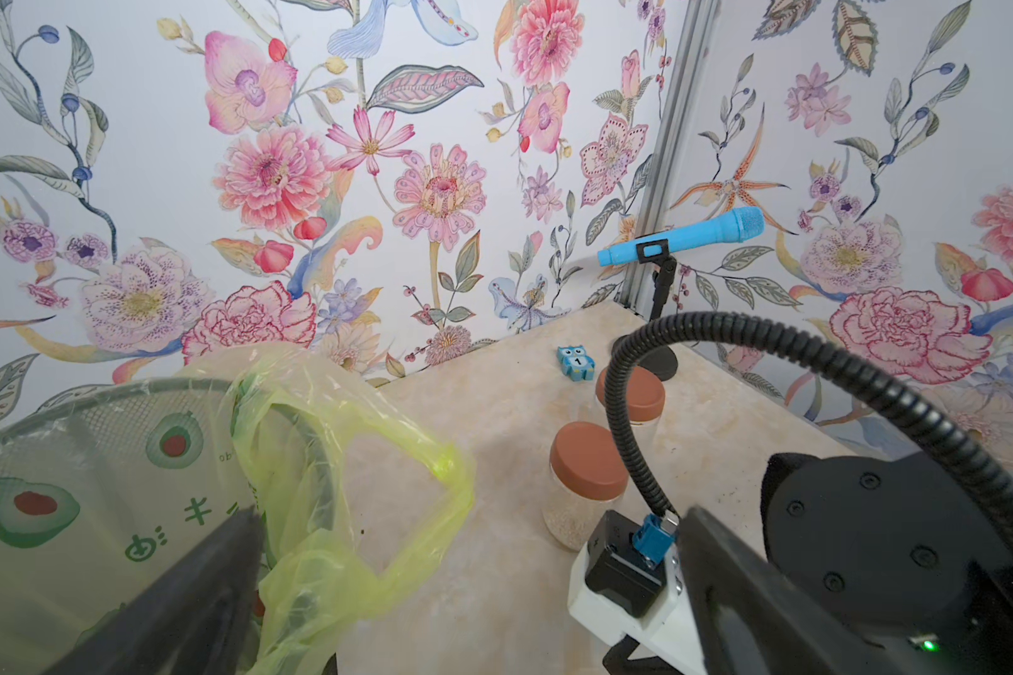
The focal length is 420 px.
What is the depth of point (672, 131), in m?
0.801
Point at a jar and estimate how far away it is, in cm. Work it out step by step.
Location: (589, 475)
Opposite edges: (551, 482), (623, 492)
Apparent size = √((623 - 551)² + (492 - 482)²) = 73 px
Real size ≈ 7.2 cm
Depth = focal length × real size / apparent size = 420 × 7.2 / 73 = 41.4 cm
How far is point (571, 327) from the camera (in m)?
0.844
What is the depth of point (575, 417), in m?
0.647
